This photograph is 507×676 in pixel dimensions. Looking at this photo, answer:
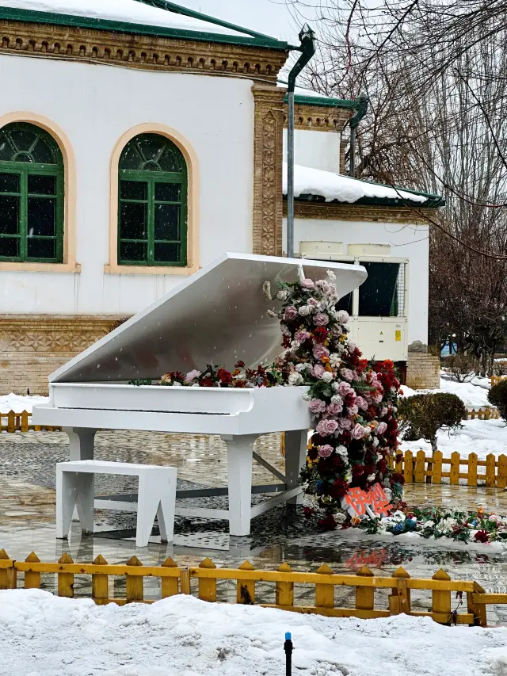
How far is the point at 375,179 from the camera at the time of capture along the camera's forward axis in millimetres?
39531

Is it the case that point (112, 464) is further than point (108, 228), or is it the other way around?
point (108, 228)

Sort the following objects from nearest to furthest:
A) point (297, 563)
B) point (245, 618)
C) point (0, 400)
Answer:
point (245, 618) → point (297, 563) → point (0, 400)

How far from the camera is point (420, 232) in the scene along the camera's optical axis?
2783cm

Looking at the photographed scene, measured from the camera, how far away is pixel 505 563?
7.32m

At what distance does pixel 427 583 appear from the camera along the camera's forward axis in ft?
17.9

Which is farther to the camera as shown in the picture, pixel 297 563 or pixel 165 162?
pixel 165 162

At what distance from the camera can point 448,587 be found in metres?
5.43

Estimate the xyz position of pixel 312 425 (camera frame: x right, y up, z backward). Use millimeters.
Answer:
(481, -710, -8625)

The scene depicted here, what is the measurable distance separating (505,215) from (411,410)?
25241 millimetres

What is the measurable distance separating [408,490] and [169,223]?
12641mm

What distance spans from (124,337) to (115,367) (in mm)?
658

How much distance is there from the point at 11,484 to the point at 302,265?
4.44 meters

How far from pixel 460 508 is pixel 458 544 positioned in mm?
2014

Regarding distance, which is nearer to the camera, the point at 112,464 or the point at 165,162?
the point at 112,464

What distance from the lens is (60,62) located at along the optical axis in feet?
71.6

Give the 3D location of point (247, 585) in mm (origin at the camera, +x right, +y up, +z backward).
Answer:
(-32, -1327, -5684)

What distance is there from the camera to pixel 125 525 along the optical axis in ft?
29.2

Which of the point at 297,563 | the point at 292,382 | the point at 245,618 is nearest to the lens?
the point at 245,618

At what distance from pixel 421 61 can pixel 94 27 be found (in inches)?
585

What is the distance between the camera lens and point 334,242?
26.0m

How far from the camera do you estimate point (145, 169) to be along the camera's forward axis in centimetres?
2262

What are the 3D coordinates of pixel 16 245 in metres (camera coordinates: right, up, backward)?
(-4.88, 1.91, -21.78)
